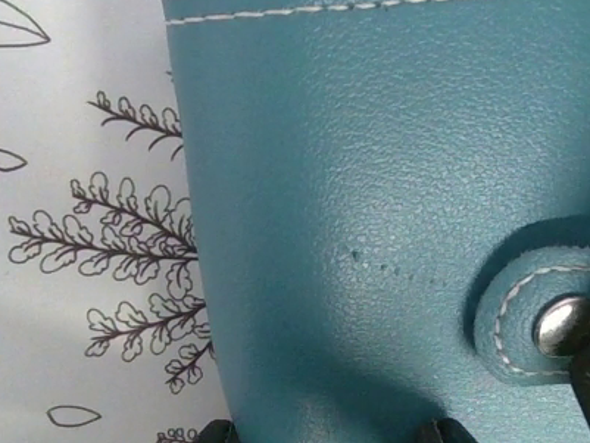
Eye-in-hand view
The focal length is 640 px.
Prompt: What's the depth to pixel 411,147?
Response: Looks like 77 mm.

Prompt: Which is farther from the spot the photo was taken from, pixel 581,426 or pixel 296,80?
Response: The farther one is pixel 581,426.

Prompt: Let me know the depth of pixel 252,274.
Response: I'd estimate 81 mm.

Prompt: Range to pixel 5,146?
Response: Somewhere near 80 mm.

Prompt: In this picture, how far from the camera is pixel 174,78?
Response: 78 mm from the camera.

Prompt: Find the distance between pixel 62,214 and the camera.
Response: Looks like 84 mm.

